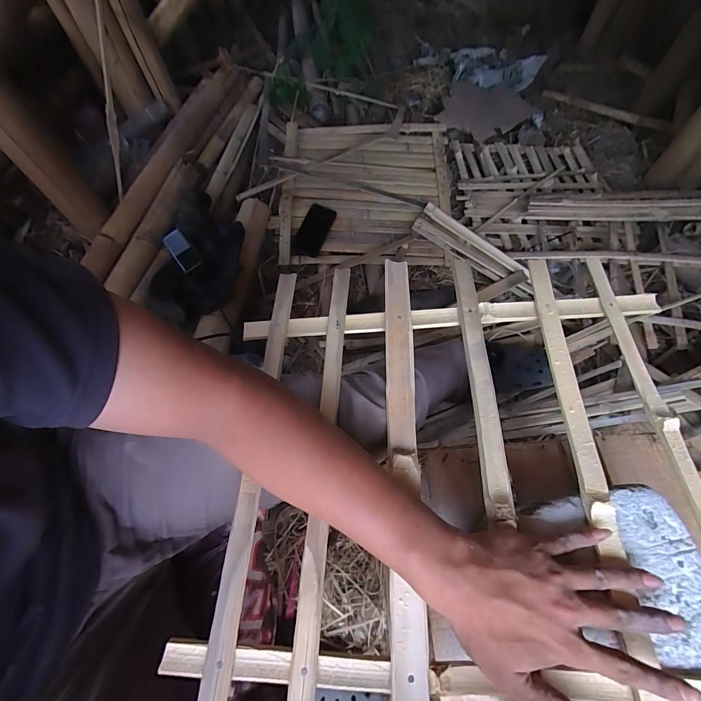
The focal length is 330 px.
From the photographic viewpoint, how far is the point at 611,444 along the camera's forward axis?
1.426ft

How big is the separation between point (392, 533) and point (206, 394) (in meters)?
0.178

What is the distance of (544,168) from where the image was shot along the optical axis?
114.4cm

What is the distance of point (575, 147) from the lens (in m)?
1.245

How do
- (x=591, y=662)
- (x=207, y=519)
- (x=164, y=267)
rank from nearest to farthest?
(x=591, y=662) → (x=207, y=519) → (x=164, y=267)

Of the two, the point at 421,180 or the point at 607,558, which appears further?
the point at 421,180

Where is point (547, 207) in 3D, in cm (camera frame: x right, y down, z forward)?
(59.4, -43.1, 100.4)

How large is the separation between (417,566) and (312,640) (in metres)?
0.106

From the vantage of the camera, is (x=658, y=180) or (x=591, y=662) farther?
(x=658, y=180)

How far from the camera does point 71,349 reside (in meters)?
0.191

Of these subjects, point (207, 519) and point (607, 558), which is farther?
point (207, 519)

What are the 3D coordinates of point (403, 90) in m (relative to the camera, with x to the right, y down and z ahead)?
(0.219, -1.064, 1.363)

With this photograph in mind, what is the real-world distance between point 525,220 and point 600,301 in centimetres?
72.3

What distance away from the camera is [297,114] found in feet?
4.084

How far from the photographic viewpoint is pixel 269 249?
3.147 feet

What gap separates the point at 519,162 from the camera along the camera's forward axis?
1.182 m

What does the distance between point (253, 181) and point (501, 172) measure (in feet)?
2.819

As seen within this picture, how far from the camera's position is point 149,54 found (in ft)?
3.159

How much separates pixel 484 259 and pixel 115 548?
38.57 inches

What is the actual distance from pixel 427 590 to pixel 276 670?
0.441 ft

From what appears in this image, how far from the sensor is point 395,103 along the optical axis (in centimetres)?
133.5

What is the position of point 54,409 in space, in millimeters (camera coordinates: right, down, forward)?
(-177, 36, 199)

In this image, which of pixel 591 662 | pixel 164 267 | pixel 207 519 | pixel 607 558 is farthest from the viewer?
pixel 164 267
